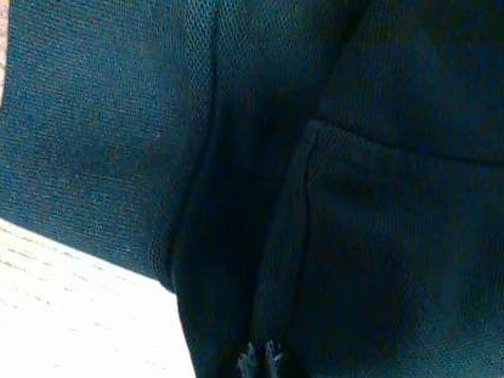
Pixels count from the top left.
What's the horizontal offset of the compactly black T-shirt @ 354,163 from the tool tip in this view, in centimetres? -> 2.7 cm right
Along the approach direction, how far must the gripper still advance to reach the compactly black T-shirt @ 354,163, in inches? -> ~1.5 in
